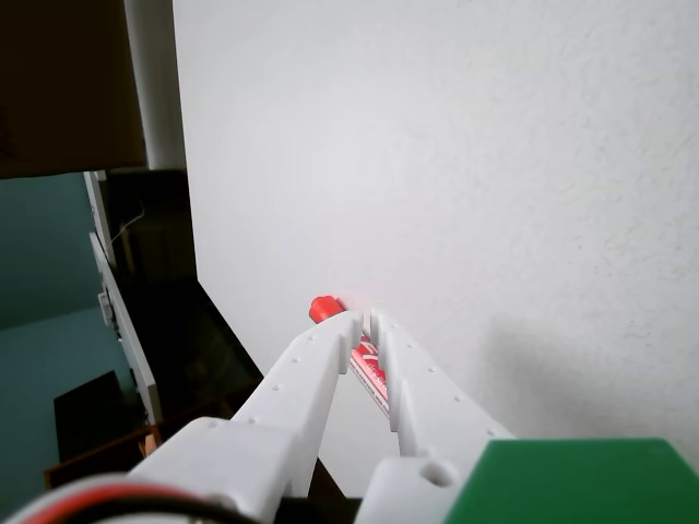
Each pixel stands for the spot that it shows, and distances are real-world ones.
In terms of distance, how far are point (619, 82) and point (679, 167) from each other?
0.022m

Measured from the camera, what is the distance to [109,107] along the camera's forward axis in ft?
2.582

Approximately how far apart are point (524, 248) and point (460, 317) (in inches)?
1.41

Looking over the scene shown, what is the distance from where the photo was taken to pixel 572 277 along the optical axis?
0.100 meters

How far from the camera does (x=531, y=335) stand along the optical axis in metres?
0.113

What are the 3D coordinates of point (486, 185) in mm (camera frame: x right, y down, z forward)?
(41, -24, 112)

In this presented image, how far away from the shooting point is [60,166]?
78.1cm

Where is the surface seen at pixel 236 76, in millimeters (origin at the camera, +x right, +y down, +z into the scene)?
(-65, -112, 223)

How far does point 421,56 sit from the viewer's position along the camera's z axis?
11.9 cm

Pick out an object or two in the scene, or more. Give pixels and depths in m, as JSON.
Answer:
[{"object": "red marker", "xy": [370, 370], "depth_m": 0.171}]

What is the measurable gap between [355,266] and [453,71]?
9.0cm

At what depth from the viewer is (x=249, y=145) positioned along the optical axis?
0.234 meters

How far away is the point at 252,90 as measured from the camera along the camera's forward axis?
0.698ft

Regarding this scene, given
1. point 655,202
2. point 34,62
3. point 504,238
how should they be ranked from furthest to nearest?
point 34,62
point 504,238
point 655,202

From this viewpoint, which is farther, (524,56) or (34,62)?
(34,62)

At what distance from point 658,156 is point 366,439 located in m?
0.184

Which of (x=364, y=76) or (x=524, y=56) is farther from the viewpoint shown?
(x=364, y=76)

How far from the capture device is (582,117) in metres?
0.088
